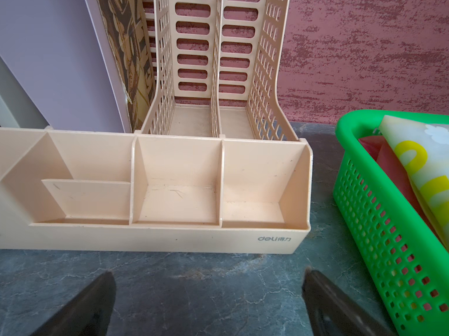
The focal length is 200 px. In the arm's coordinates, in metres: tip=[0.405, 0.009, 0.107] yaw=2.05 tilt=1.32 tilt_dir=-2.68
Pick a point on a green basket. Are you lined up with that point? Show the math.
Green basket: at (440, 312)
Where the gripper would land if lowered straight down: (201, 333)
Error right in the picture ≈ 0.147 m
Error up in the picture ≈ -0.001 m
Picture right, in the arm's axes = (cos(yaw), sin(yaw)) = (cos(2.05), sin(2.05)) = (-0.461, 0.887)
Picture up, in the arm's axes = (-sin(yaw), cos(yaw)) = (-0.887, -0.461)
Move = error right * picture right + error up * picture up = 0.147 * (-0.461, 0.887) + (-0.001) * (-0.887, -0.461) = (-0.067, 0.131) m
Goal = tip + move = (0.405, 0.009) + (-0.067, 0.131) = (0.338, 0.140) m
Length of the move = sqrt((-0.067)^2 + 0.131^2) = 0.147 m
Lined up (within 0.02 m)? 0.147 >= 0.02, so no
